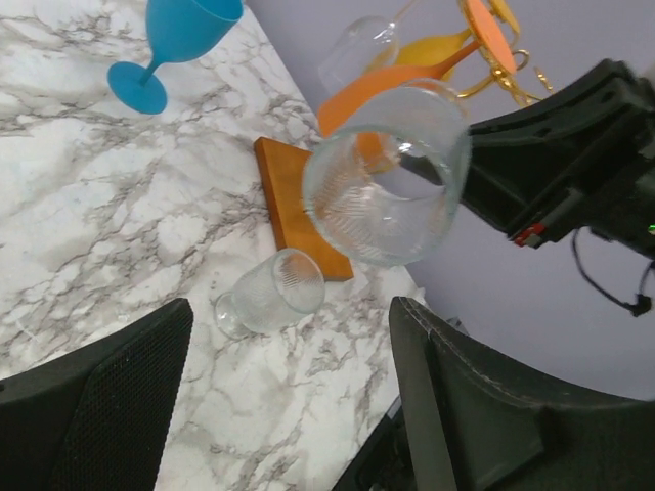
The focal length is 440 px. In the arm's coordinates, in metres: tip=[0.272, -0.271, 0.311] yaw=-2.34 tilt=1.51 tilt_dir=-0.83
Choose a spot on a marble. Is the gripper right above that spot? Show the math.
Marble: at (70, 210)
Where the gripper would land: (42, 448)
Gap right in the picture ≈ -0.042 m (measured in the arm's xy plane; from this camera angle, the point appears right of the landing spot)
Gap up in the picture ≈ 0.206 m
Picture right, in the arm's axes = (cos(yaw), sin(yaw)) = (cos(-2.34), sin(-2.34)) = (-0.696, -0.718)
Picture up, in the arm's axes = (-sin(yaw), cos(yaw)) = (0.718, -0.696)
Move = gap right × picture right + gap up × picture up = -0.042 × (-0.696, -0.718) + 0.206 × (0.718, -0.696) = (0.177, -0.113) m
Target = tip + move = (0.272, -0.271) + (0.177, -0.113) = (0.449, -0.384) m
Length of the move = √(0.177² + (-0.113)²) = 0.210 m
Lined up (within 0.02 m)? 0.210 ≥ 0.02, so no
